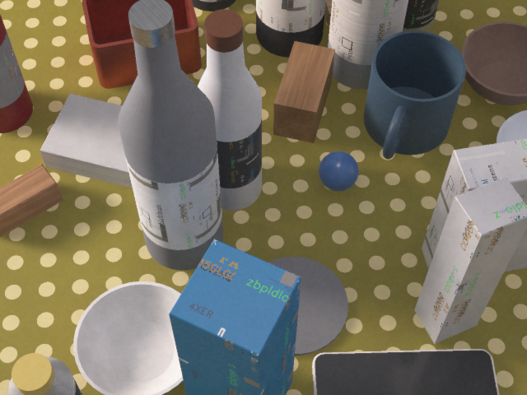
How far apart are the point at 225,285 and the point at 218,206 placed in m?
0.196

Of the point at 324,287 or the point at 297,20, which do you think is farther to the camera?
the point at 297,20

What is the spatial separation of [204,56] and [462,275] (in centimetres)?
42.7

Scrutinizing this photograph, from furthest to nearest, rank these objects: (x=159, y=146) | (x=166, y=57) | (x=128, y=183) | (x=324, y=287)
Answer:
(x=128, y=183)
(x=324, y=287)
(x=159, y=146)
(x=166, y=57)

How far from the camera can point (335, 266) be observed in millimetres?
817

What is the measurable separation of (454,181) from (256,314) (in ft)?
0.740

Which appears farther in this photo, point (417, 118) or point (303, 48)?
point (303, 48)

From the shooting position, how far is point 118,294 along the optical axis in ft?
2.530

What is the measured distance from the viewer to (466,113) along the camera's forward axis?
91.6 cm

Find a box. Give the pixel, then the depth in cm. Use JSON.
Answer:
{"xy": [471, 257], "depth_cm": 63.7}

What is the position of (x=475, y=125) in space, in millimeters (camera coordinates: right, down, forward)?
(224, -76, 907)

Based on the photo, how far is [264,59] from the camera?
95.6 centimetres

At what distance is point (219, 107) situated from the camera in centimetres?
72.3

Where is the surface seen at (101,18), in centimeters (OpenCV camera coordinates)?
(-17.8, -19.7, 94.6)

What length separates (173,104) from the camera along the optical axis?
0.634 m

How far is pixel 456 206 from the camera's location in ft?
2.064

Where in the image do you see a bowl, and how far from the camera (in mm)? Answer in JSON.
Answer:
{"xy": [129, 341], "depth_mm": 771}

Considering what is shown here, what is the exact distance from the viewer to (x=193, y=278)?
0.583 metres

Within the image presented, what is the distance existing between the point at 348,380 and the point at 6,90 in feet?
1.431
